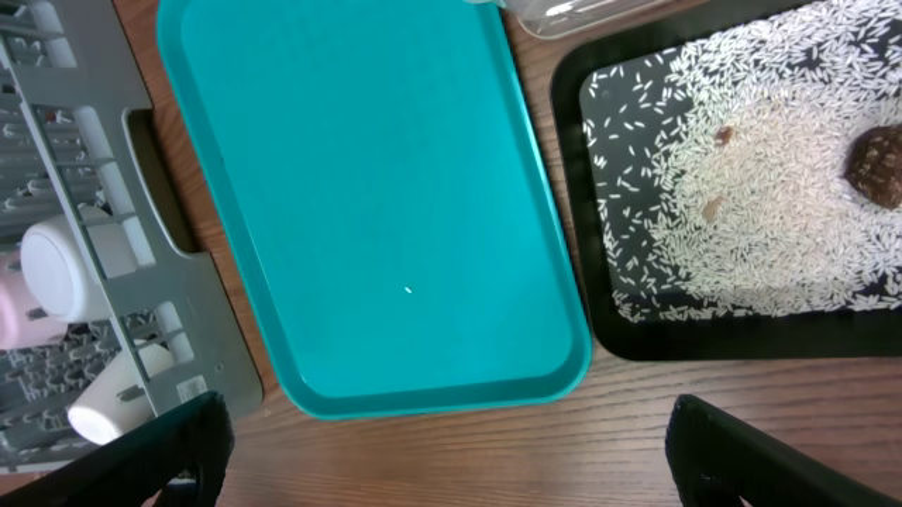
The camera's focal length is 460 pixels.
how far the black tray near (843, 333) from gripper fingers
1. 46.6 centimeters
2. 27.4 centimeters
2.
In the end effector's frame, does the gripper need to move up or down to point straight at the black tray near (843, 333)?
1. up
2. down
2.
